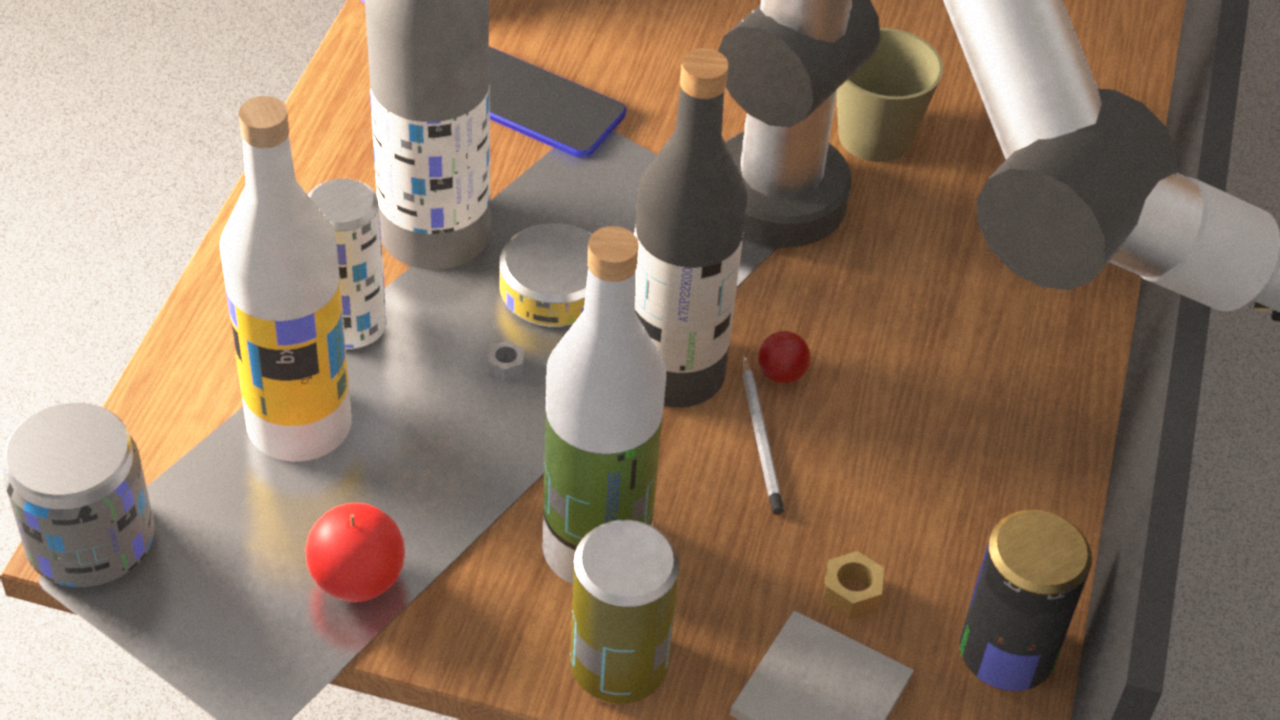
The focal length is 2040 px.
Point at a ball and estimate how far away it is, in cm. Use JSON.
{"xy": [784, 357], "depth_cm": 151.6}
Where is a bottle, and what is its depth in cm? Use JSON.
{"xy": [284, 299], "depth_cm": 134.2}
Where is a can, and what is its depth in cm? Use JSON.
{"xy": [356, 256], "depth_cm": 146.6}
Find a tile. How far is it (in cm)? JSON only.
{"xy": [821, 678], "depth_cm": 136.1}
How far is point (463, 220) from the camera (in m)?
1.57
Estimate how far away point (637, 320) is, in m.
1.26
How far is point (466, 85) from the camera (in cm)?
147.3
